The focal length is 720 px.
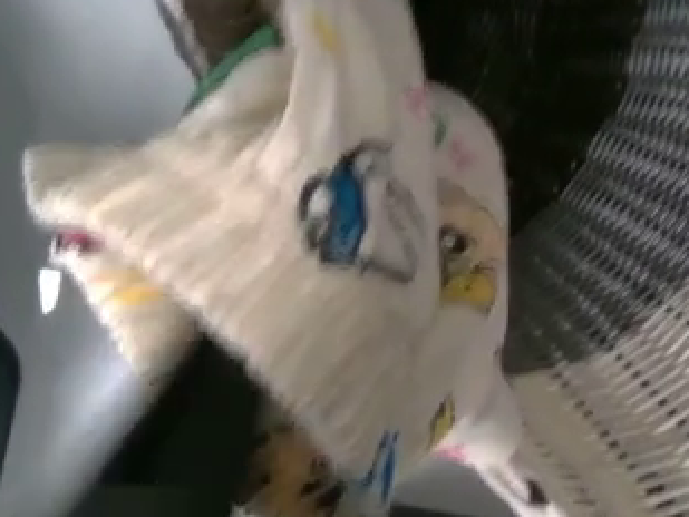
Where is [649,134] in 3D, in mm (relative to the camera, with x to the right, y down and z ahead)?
(193, -79, 433)

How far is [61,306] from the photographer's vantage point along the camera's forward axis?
24.45 inches

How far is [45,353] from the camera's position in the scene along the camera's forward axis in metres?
0.630

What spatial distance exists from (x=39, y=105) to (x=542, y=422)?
43.6cm

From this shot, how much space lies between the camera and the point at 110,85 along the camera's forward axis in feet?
1.895

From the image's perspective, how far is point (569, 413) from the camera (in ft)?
1.127

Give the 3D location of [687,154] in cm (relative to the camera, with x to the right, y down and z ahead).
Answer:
(20.2, -6.2, 40.0)

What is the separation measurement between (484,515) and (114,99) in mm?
529

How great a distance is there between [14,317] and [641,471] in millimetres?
502

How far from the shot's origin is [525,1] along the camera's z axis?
0.534 m

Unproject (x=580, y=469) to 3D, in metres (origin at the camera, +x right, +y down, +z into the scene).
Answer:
(0.105, 0.094, 0.307)

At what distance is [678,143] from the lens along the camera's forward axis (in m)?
0.408

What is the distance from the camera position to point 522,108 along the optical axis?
21.10 inches

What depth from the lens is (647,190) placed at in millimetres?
419

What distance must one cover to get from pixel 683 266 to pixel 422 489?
1.482 ft

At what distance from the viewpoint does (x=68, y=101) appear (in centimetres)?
57.5
